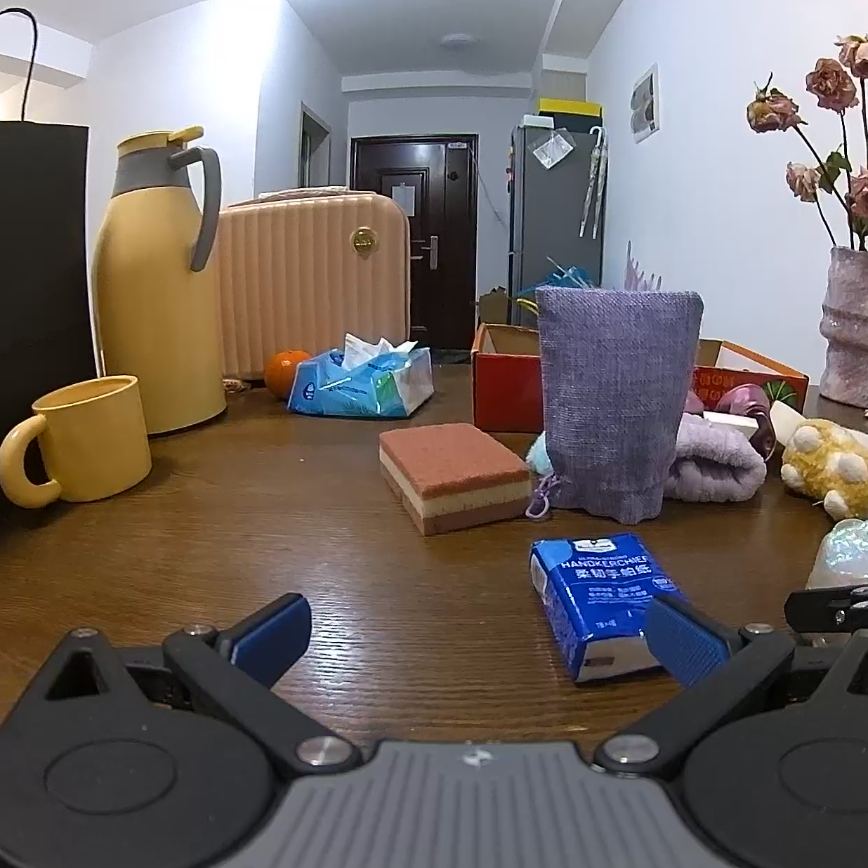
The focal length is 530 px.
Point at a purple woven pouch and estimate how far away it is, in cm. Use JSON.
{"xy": [616, 353], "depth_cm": 27.0}
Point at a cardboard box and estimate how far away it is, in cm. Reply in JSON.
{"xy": [503, 407], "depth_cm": 44.9}
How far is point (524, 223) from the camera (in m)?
2.930
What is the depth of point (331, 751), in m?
0.059
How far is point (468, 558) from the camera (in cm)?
27.6
